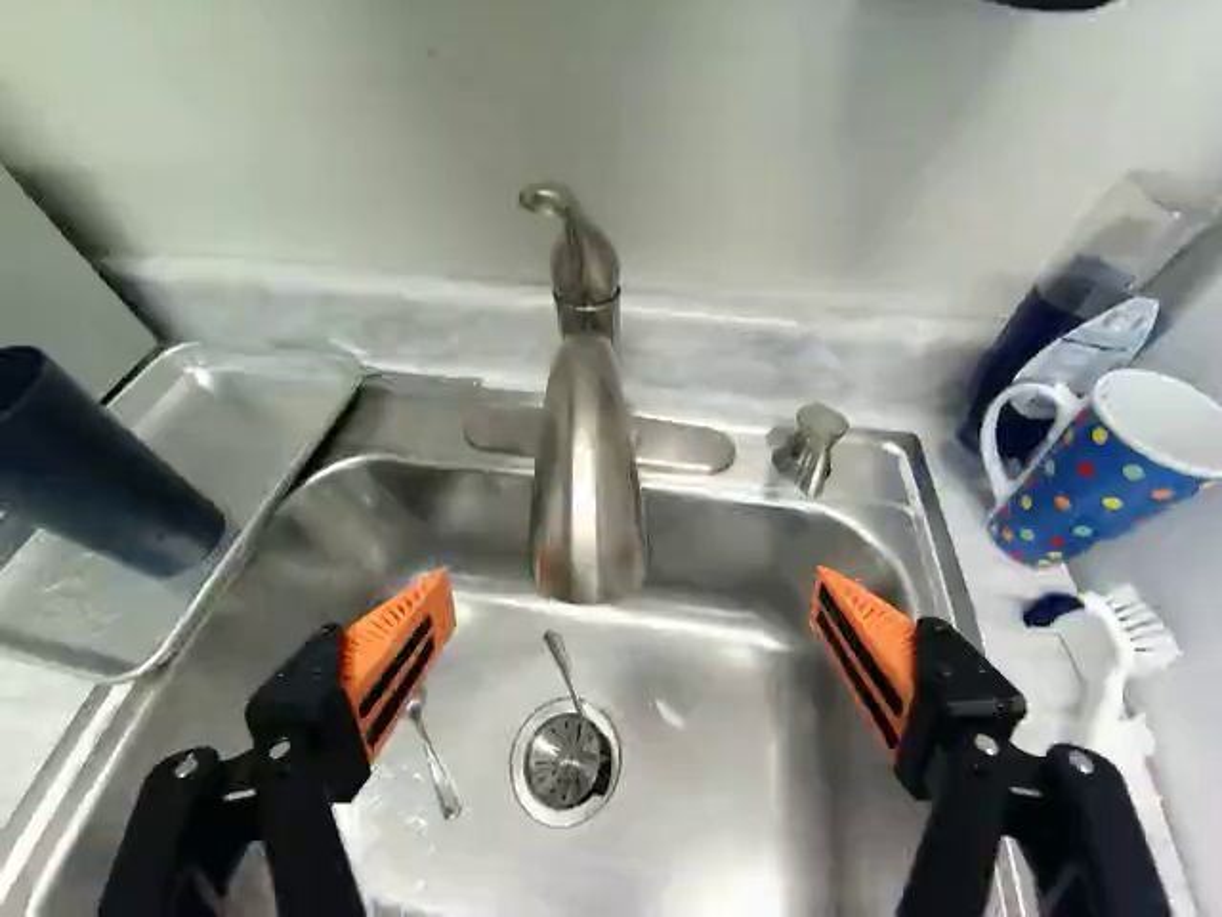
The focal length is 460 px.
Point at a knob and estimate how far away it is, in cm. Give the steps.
Position in the image: (814, 449)
Edges: (794, 478), (829, 407)
Apparent size = sqrt((829 - 794)^2 + (478 - 407)^2) = 79 px
Real size ≈ 7.0 cm
Depth = focal length * real size / apparent size = 460 * 7.0 / 79 = 40.8 cm
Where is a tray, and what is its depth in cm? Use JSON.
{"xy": [258, 411], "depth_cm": 47.0}
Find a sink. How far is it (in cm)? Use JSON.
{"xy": [745, 765], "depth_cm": 46.7}
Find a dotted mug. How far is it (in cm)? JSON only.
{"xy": [1096, 478], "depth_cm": 28.4}
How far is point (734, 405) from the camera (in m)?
0.47
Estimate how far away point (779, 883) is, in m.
0.41
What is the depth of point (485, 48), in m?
0.30
